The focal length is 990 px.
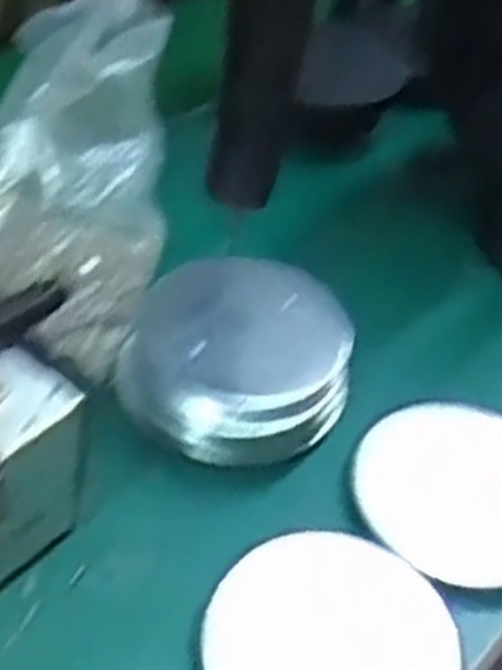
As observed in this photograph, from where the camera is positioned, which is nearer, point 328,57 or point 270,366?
point 270,366

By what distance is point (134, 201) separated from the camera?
20.63 inches

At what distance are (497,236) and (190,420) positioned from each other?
0.756 ft

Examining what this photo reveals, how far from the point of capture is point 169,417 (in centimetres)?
43.3

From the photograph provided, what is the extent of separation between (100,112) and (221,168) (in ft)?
0.478

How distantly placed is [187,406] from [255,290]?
82 millimetres

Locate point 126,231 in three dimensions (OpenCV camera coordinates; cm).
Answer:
(-6.7, -5.5, 52.6)

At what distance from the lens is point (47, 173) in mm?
483

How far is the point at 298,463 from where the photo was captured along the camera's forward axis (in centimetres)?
45.7

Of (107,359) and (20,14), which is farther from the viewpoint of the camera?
(20,14)

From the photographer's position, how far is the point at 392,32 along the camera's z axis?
721 millimetres

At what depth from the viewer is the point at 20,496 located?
1.251 ft

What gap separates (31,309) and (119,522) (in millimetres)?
105

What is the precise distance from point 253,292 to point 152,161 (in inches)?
3.92

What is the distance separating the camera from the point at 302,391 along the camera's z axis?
0.432m

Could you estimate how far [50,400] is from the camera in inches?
14.41

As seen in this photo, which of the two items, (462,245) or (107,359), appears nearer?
(107,359)

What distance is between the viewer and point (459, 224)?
1.856 ft

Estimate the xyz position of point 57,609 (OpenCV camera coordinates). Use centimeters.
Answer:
(-7.6, 10.8, 39.5)

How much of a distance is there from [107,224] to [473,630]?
26.6cm

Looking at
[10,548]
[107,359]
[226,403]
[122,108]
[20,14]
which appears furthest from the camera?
[20,14]

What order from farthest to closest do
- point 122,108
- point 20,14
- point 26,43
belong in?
point 20,14
point 26,43
point 122,108

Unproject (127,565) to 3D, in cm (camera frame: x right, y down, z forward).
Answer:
(-5.1, 9.4, 41.3)
